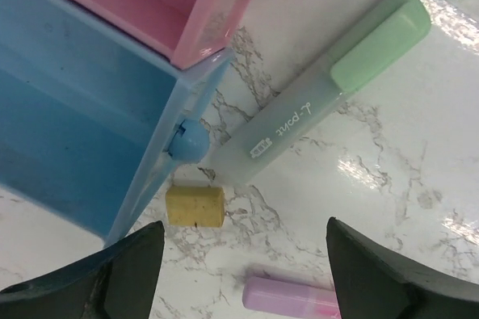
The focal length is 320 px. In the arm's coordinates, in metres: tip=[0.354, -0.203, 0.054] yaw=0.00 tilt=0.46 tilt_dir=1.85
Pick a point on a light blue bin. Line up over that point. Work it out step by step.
Light blue bin: at (87, 110)
Going straight down, the gripper lands at: (254, 188)
Error right in the image ≈ -0.085 m
Error up in the image ≈ 0.048 m
Image right, in the arm's axes = (cos(yaw), sin(yaw)) = (cos(0.00), sin(0.00)) = (1.000, 0.000)
Image up, in the arm's axes = (-sin(yaw), cos(yaw)) = (0.000, 1.000)
Move = error right × image right + error up × image up = -0.085 × (1.000, 0.000) + 0.048 × (0.000, 1.000) = (-0.085, 0.048) m
New position = tip + move = (0.354, -0.203) + (-0.085, 0.048) = (0.269, -0.155) m
Length of the move = √((-0.085)² + 0.048²) = 0.098 m
Lined up before the move (within 0.02 m)? 0.098 ≥ 0.02, so no
